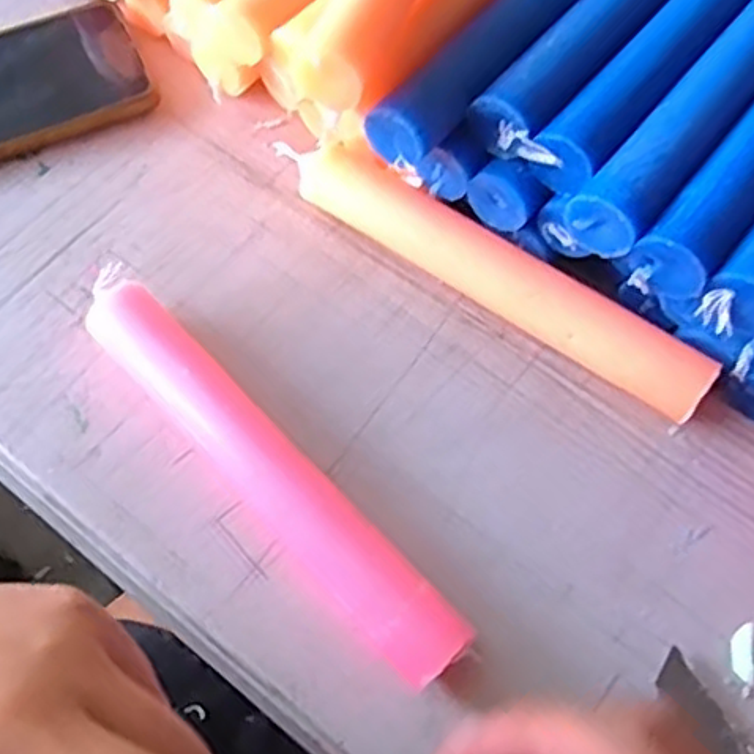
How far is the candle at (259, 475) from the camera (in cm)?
34.7
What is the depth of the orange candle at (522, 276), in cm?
39.2
